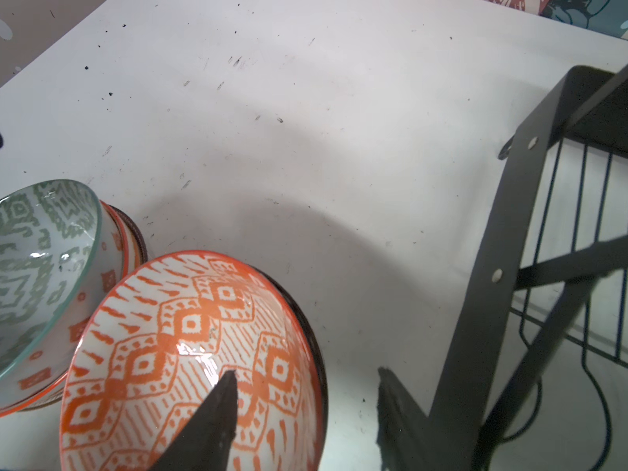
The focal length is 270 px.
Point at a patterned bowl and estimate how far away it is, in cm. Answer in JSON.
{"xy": [28, 265], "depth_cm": 17.5}
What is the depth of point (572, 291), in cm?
10.4
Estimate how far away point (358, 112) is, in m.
0.266
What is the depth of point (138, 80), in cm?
30.2
